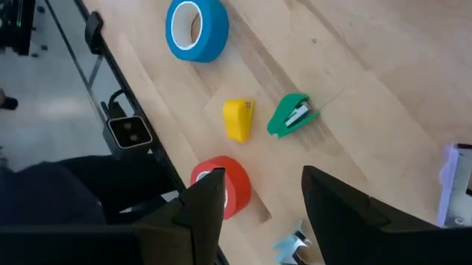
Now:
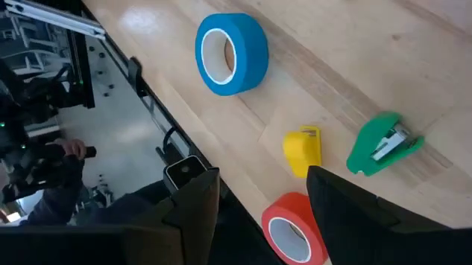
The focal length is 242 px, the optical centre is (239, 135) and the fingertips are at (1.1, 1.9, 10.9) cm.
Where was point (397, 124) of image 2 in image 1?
[304, 101]
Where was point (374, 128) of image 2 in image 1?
[289, 101]
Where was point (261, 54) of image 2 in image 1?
[222, 32]
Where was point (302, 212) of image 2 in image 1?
[229, 170]
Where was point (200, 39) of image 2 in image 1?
[174, 6]
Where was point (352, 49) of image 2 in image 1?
[287, 43]
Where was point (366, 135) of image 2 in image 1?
[283, 105]
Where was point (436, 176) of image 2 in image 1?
[322, 142]
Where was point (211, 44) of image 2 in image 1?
[182, 13]
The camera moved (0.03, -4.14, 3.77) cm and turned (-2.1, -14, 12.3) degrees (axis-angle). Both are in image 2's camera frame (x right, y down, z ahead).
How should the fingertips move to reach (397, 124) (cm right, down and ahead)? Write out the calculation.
Match in image 1: (304, 101)
Lens distortion: small
Without the rotation = (304, 101) rotated by (2.1, 14, -12.3) degrees = (362, 67)
Disparity in y = 67 - 124 = -57 px
Pixels from centre = 67 - 135 = -68 px
Depth = (focal length * move down - pixels from centre * move ahead) / disparity = (242 * (-4.14) - (-68) * 3.77) / (-57) = (-1001.88 - (-256.36)) / (-57) = -745.52 / (-57) = 13.1 cm
Right of the camera = (x - centre x) * depth / focal length = (397 - 239) * 13.1 / 242 = 8.6 cm
Down from the camera = (y - centre y) * depth / focal length = (124 - 135) * 13.1 / 242 = -0.6 cm
Offset = (right, down, depth) - fingertips = (8.6, -0.6, 13.1) - (1.1, 1.9, 10.9) = (7.5, -2.5, 2.2) cm
Would the fingertips close on that exact spot? no
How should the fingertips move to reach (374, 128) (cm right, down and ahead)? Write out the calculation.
Match in image 1: (289, 101)
Lens distortion: small
Without the rotation = (289, 101) rotated by (2.1, 14, -12.3) degrees = (345, 71)
Disparity in y = 71 - 128 = -57 px
Pixels from centre = 71 - 135 = -64 px
Depth = (focal length * move down - pixels from centre * move ahead) / disparity = (242 * (-4.14) - (-64) * 3.77) / (-57) = (-1001.88 - (-241.28)) / (-57) = -760.6 / (-57) = 13.3 cm
Right of the camera = (x - centre x) * depth / focal length = (374 - 239) * 13.3 / 242 = 7.4 cm
Down from the camera = (y - centre y) * depth / focal length = (128 - 135) * 13.3 / 242 = -0.4 cm
Offset = (right, down, depth) - fingertips = (7.4, -0.4, 13.3) - (1.1, 1.9, 10.9) = (6.3, -2.3, 2.4) cm
Would the fingertips close on that exact spot? no
